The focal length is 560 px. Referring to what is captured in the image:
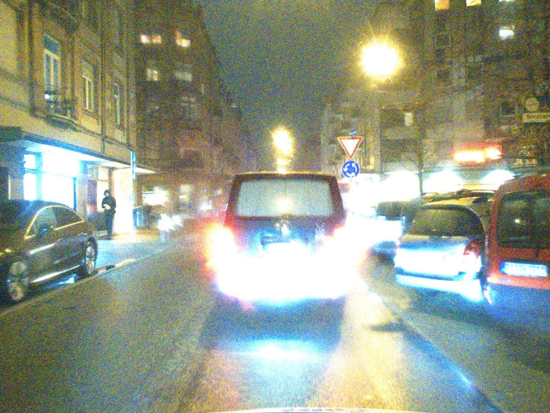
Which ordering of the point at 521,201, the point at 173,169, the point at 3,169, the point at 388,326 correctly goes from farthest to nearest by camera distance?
the point at 173,169 → the point at 3,169 → the point at 388,326 → the point at 521,201

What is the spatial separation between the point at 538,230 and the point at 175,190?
4841 cm

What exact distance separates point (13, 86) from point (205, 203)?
40213 millimetres

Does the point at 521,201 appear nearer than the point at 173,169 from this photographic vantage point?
Yes

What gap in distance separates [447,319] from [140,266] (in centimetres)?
834

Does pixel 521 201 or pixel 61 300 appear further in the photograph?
pixel 61 300

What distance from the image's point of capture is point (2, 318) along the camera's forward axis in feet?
24.8

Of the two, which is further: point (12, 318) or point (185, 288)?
point (185, 288)

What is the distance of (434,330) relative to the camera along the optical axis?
731 centimetres

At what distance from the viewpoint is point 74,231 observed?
10.8 m

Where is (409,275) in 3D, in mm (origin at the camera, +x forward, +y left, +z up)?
(8218, -2013, -980)

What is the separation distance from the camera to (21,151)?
16962 millimetres

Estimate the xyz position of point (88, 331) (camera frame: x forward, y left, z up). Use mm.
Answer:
(6762, 2240, -1432)

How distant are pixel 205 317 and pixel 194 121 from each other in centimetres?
4666

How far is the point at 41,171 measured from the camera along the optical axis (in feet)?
60.6

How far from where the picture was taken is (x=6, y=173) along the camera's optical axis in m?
16.3

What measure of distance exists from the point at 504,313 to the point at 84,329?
194 inches

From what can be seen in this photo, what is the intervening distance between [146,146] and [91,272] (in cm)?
4207

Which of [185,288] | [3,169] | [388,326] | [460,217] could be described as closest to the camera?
[388,326]

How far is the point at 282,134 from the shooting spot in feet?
24.0

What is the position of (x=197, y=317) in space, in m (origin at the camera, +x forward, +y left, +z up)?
(7.69, 1.07, -1.46)

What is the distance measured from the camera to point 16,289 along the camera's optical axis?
840 centimetres

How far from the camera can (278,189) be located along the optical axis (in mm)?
7561
